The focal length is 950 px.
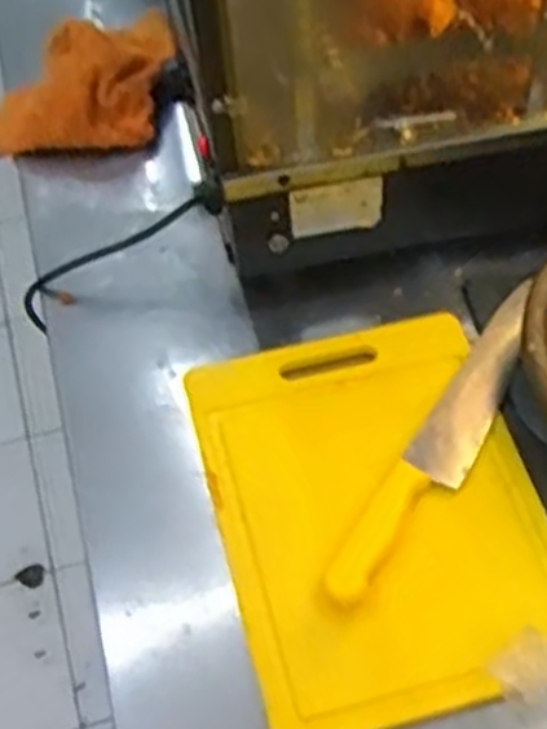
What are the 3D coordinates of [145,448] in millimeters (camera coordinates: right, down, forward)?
(-240, 165, 1835)

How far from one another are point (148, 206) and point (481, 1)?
1.340 feet

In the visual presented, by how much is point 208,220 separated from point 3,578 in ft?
3.635

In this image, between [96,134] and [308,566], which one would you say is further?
[96,134]

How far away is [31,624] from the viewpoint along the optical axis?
1.703 m

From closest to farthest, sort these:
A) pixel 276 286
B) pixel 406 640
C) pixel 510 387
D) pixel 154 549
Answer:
pixel 406 640 → pixel 510 387 → pixel 276 286 → pixel 154 549

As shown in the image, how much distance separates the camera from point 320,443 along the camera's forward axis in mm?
766

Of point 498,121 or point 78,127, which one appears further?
point 78,127

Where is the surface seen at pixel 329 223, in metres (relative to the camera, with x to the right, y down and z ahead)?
(0.051, -0.121, 0.868)

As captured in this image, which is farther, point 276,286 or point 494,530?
point 276,286

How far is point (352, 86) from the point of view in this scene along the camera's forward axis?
2.660 ft

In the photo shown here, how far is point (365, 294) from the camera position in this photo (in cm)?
90.2

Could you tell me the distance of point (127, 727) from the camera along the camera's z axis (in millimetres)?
1556

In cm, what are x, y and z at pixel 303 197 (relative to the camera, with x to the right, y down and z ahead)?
(2.7, -13.7, 83.4)

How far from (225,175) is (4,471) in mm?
1322

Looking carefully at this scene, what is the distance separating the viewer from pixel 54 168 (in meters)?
1.061

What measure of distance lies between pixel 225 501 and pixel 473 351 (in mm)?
262

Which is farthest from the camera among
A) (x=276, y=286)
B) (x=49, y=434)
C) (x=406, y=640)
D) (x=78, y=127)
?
(x=49, y=434)

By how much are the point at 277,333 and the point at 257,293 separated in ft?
0.133

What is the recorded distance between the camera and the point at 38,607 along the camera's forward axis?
67.68 inches

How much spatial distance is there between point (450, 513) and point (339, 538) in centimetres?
9.3

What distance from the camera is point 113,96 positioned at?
1055 mm

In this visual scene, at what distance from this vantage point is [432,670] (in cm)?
64.8
